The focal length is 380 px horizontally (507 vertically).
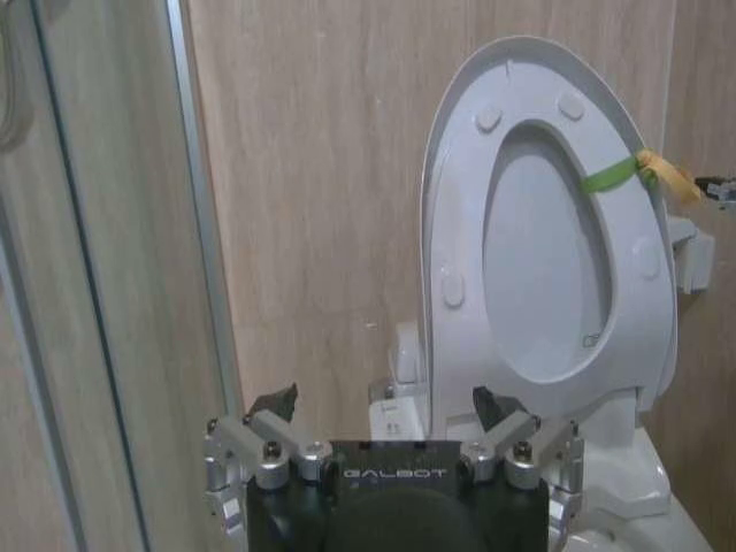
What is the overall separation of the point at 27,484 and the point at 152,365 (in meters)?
0.601

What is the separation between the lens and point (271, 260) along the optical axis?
888 millimetres

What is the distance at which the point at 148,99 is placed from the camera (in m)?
0.660

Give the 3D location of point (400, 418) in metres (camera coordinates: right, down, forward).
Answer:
(0.056, 0.185, 0.676)

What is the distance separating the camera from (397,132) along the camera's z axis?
33.51 inches

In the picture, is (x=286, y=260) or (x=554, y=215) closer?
(x=554, y=215)

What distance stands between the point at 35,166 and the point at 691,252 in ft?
3.866

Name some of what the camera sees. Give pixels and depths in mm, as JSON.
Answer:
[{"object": "lid", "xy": [552, 231], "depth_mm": 620}]

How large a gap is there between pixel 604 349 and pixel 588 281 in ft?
0.317

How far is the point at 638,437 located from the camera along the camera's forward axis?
2.082 ft

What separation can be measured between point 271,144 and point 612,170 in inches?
25.86

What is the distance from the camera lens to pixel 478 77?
1.961ft

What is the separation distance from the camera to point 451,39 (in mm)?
819

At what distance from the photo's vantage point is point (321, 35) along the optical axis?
79.8 centimetres

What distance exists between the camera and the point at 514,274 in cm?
62.4

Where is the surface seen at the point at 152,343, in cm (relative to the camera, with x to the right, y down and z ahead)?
(-37.1, 7.9, 63.9)

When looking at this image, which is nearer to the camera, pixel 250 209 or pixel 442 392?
pixel 442 392
